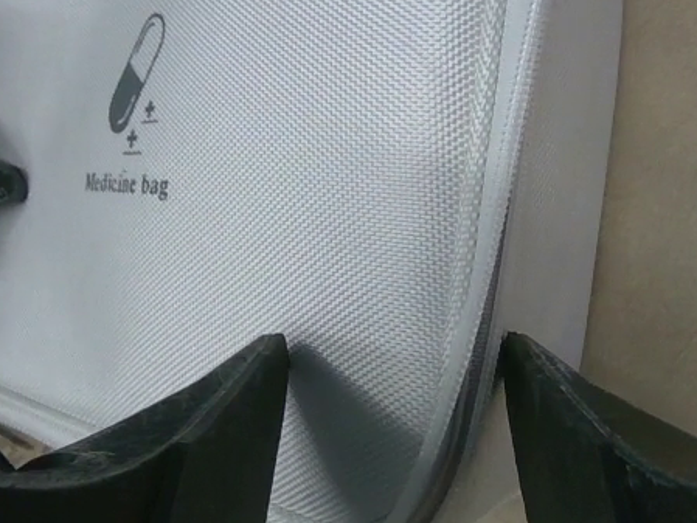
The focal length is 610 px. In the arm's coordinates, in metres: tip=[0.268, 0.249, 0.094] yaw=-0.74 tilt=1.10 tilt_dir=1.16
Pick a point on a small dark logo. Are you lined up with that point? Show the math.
Small dark logo: pixel (148, 44)
Spot straight below the gripper: (394, 348)
Gap right in the image ≈ -0.074 m
Gap up in the image ≈ 0.090 m
Image right, in the arm's axes = (cos(yaw), sin(yaw)) = (cos(-0.74), sin(-0.74)) = (0.738, -0.674)
Image up, in the arm's axes = (-sin(yaw), cos(yaw)) = (0.674, 0.738)
Move = gap right × image right + gap up × image up = -0.074 × (0.738, -0.674) + 0.090 × (0.674, 0.738) = (0.006, 0.116) m
Goal = tip + move = (0.268, 0.249) + (0.006, 0.116) = (0.274, 0.365) m
Length of the move = √(0.006² + 0.116²) = 0.116 m
Lined up (within 0.02 m)? 0.116 ≥ 0.02, so no
